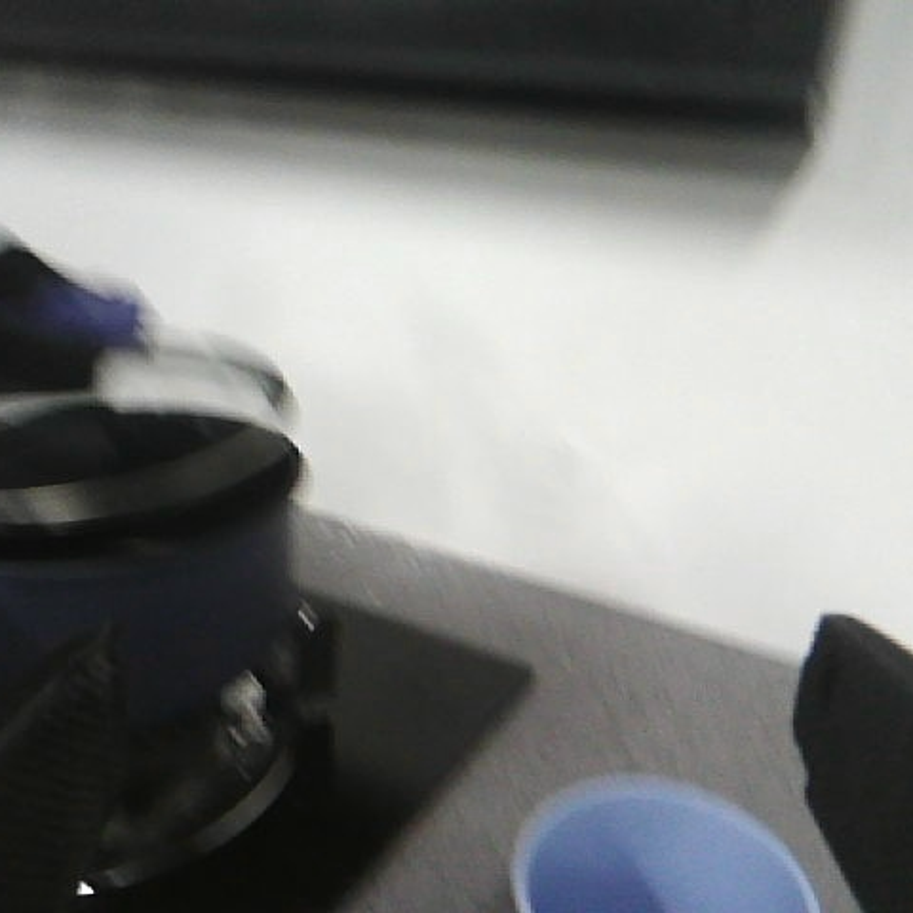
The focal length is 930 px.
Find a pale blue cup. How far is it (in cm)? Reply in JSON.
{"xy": [664, 856], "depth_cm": 29.9}
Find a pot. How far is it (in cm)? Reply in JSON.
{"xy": [105, 552], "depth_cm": 33.2}
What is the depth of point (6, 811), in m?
0.086
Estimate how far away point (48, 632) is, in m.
0.331
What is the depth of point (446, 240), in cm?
58.5
